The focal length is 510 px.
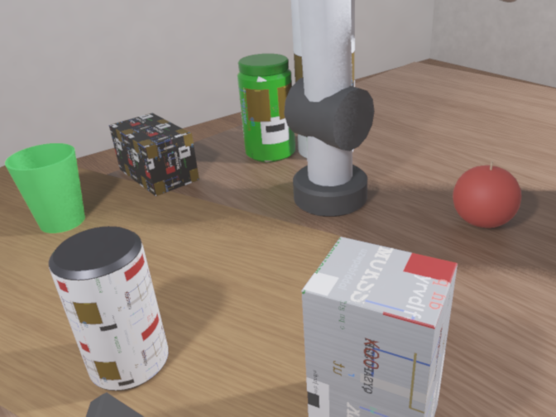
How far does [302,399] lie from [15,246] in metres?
0.410

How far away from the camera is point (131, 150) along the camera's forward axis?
2.346 feet

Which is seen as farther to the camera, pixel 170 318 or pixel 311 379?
pixel 170 318

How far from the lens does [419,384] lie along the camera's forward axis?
0.968 feet

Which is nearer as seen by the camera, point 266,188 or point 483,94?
point 266,188

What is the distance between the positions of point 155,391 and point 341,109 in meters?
0.339

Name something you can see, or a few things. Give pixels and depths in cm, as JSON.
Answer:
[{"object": "cup", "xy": [49, 184], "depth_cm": 60.2}, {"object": "box", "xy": [155, 153], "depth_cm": 68.1}, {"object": "can", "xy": [111, 305], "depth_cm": 37.6}]

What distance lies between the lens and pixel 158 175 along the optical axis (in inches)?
27.41

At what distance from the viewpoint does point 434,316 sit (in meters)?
0.275

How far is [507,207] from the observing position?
54.7cm

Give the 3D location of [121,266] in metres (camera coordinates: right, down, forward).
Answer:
(-0.111, 0.041, 0.369)

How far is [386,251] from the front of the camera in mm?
330

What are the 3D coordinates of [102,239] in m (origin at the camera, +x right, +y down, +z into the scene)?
(-0.133, 0.024, 0.395)

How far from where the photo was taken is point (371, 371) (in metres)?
0.309

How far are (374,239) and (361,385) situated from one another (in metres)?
0.280

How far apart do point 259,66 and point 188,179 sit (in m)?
0.187

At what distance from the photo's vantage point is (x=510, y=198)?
546 millimetres

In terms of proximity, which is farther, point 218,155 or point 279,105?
point 218,155
